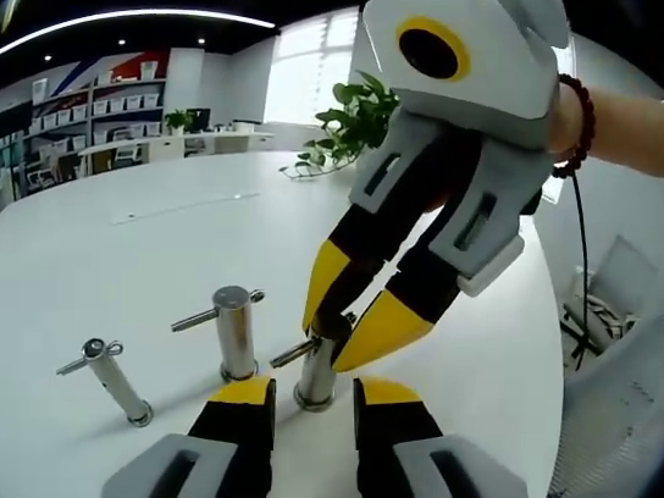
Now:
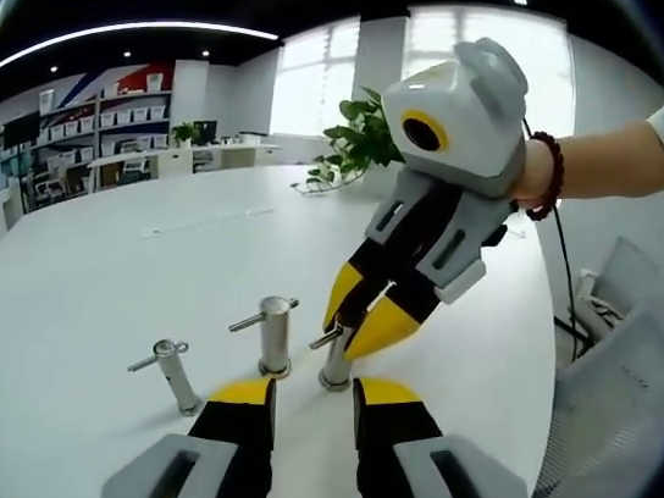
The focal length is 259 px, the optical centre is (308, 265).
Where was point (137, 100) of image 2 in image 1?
[131, 88]
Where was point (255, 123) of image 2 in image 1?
[249, 112]
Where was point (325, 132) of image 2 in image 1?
[317, 116]
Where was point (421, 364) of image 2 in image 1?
[418, 370]
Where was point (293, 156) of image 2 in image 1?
[286, 144]
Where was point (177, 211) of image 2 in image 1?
[157, 196]
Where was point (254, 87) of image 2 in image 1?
[249, 75]
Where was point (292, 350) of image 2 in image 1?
[258, 354]
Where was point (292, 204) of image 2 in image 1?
[280, 188]
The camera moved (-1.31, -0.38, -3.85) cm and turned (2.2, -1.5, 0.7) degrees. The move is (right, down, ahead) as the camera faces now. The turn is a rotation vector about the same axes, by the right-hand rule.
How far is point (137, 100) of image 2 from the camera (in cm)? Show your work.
In image 1: (131, 88)
Lens distortion: too large to triangulate
Depth by eye ≈ 342.3 cm
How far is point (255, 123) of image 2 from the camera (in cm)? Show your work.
In image 1: (249, 112)
Lens distortion: too large to triangulate
Depth by eye ≈ 437.6 cm
